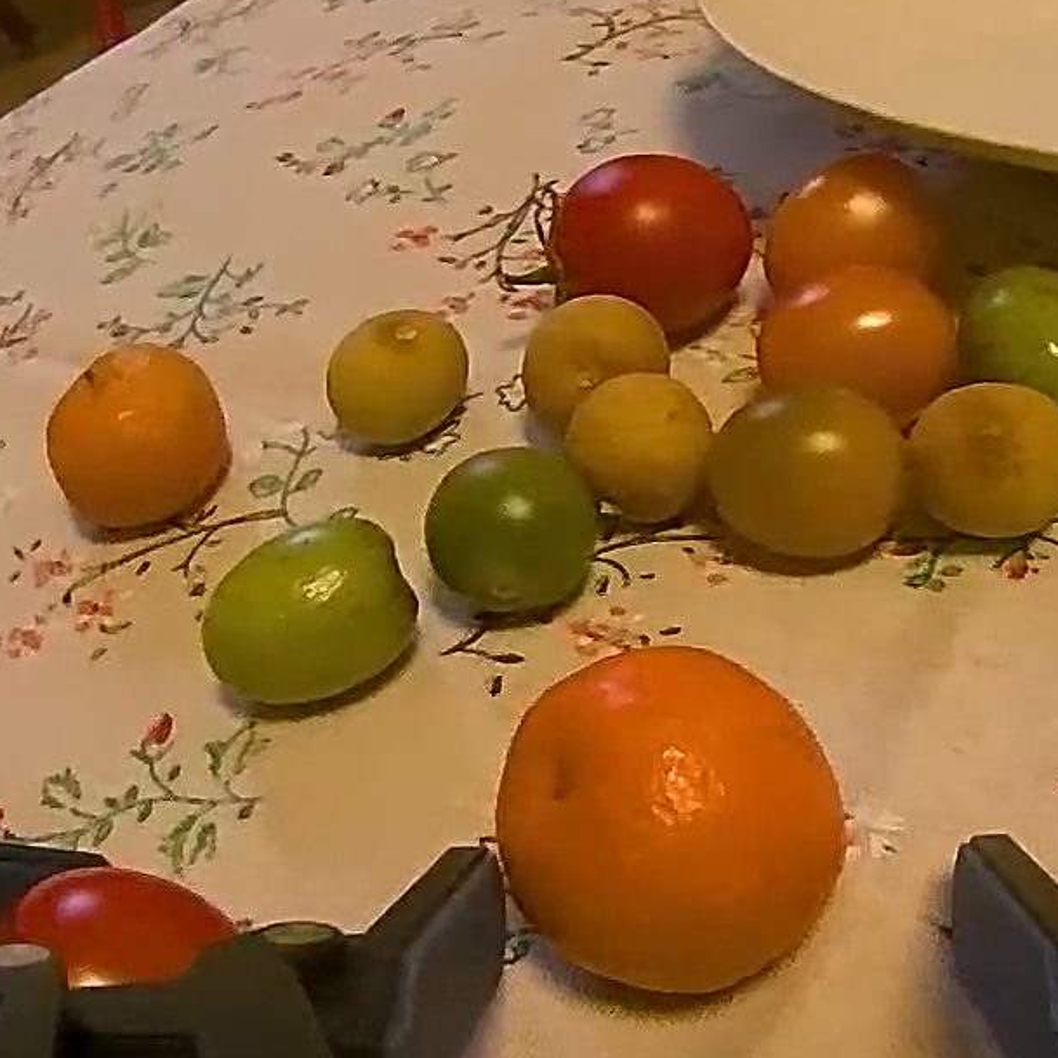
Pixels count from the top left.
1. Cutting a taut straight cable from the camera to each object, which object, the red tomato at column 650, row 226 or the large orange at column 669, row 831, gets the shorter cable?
The large orange
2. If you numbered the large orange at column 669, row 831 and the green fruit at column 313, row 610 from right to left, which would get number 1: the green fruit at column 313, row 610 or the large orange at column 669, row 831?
The large orange
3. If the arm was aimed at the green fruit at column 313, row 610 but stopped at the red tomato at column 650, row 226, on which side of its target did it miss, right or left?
Right
